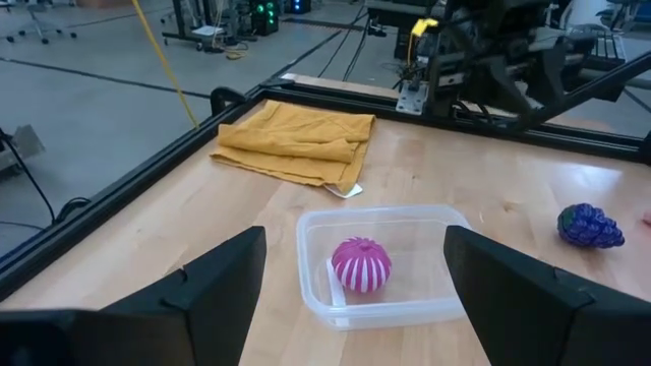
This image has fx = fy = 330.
Depth estimate for the striped magenta fruit, please.
about 305 mm
Planning a pinch grasp on the striped magenta fruit: how wide is it?
about 51 mm
